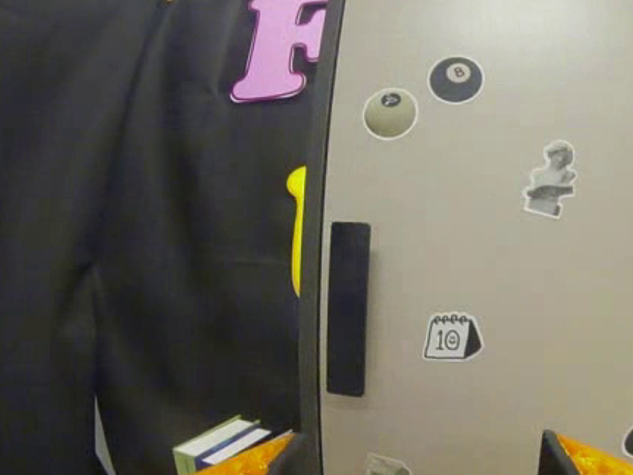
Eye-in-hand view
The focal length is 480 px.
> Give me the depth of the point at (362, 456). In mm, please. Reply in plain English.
The distance from the camera to the point at (362, 456) is 363 mm.
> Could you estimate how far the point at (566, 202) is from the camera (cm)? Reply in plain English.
The range from the camera to the point at (566, 202) is 30.6 cm.
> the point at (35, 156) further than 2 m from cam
no
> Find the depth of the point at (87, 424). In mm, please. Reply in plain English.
The point at (87, 424) is at a depth of 991 mm.
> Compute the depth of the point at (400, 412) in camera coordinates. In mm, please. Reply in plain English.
From the lens, the point at (400, 412) is about 351 mm away.
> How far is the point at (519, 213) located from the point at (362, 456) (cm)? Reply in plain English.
The real-world distance between the point at (519, 213) and the point at (362, 456) is approximately 25.9 cm.
